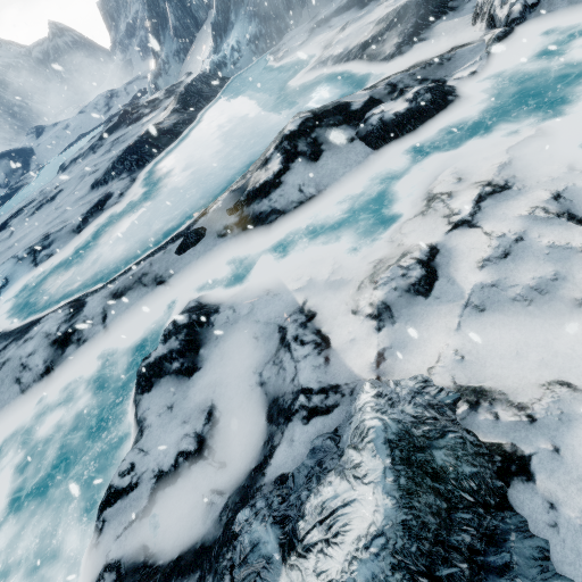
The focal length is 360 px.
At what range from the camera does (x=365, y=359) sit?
4038 millimetres

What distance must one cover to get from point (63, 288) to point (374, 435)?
11.9m

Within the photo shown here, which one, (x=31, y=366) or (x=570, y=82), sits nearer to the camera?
(x=570, y=82)

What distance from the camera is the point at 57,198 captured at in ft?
70.1

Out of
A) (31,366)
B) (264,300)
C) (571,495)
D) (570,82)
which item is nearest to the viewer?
(571,495)

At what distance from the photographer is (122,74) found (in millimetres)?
75931

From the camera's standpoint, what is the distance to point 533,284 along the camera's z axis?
12.3ft

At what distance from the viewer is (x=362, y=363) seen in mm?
4025

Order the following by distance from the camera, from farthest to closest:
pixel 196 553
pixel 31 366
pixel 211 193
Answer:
pixel 211 193
pixel 31 366
pixel 196 553

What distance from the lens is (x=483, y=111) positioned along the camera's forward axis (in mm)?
6817

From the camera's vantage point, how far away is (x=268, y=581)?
7.87 feet

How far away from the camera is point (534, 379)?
3.20 meters

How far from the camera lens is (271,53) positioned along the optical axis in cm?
2121

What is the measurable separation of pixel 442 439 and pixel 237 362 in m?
3.09

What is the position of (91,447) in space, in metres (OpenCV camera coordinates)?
(-3.18, 2.47, 5.80)

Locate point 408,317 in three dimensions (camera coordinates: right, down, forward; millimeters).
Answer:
(1329, 293, 4170)

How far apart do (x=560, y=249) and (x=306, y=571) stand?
12.3 ft

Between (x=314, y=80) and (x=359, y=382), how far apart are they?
42.6 ft

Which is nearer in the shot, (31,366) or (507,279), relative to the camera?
(507,279)

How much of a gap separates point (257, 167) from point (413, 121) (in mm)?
3463

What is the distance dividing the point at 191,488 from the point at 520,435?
131 inches

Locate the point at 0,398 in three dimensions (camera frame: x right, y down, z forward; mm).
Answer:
(-6027, 2213, 7476)

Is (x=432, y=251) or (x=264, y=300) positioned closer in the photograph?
(x=432, y=251)
